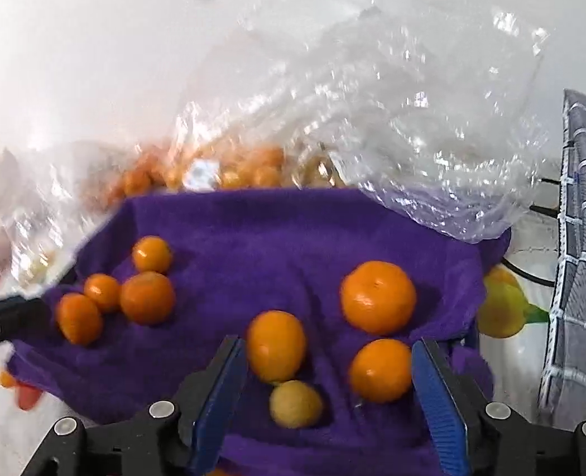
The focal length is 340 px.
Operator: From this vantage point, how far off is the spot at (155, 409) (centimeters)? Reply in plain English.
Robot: Measured from the camera, the spot at (155, 409) is 7.4 cm away.
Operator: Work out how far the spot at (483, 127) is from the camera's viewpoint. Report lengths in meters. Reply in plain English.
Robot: The z-distance from the camera to the spot at (483, 127) is 0.216 m.
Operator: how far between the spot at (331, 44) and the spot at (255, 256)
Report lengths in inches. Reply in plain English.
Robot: distance from the spot at (331, 44) to the spot at (255, 256) is roughly 9.6 in
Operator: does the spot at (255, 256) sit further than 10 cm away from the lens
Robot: yes
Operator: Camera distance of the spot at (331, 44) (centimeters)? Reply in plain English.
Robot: The camera sees the spot at (331, 44) at a depth of 33.3 cm.
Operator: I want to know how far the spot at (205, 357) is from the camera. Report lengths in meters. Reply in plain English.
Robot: The spot at (205, 357) has a depth from the camera of 0.205 m.
